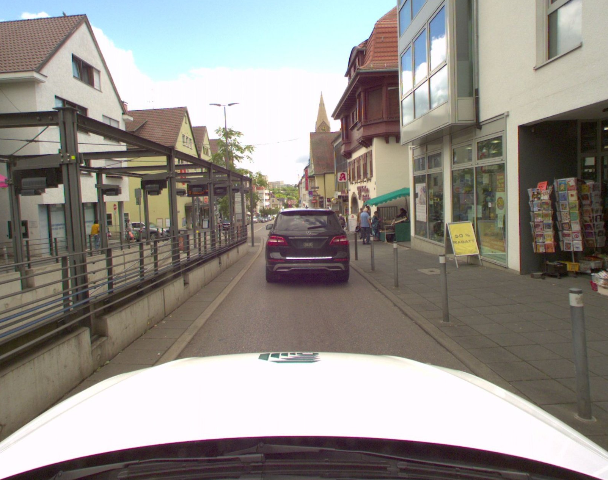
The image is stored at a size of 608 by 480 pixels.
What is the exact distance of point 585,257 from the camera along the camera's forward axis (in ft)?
25.6

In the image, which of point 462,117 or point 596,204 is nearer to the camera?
point 596,204

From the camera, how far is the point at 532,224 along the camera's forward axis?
762cm

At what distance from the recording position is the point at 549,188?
746 centimetres

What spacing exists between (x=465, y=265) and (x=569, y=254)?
2222 mm

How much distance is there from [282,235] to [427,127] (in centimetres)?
588

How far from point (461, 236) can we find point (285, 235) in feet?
15.9

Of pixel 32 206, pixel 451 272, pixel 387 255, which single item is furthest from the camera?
pixel 32 206

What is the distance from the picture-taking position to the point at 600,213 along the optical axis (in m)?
7.58

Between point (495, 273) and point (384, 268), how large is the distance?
8.69 ft

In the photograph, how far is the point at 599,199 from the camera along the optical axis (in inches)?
300

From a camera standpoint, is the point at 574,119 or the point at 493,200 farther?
the point at 493,200

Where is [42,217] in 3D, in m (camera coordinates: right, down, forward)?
(-12.56, -1.06, 16.95)

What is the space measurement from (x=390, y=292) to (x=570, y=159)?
4734 millimetres

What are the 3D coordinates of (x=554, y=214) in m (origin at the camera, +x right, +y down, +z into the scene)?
(5.16, -0.55, 7.89)

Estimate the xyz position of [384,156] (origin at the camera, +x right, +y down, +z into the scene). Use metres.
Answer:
(4.39, -4.59, 20.27)

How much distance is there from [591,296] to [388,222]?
13381 mm

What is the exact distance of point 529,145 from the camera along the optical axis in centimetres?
775

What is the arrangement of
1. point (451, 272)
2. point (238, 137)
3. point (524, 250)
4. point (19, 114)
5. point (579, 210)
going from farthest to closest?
1. point (238, 137)
2. point (451, 272)
3. point (524, 250)
4. point (579, 210)
5. point (19, 114)

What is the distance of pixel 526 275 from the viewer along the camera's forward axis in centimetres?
790

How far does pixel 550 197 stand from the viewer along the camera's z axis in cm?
794

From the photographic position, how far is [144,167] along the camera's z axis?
931 cm
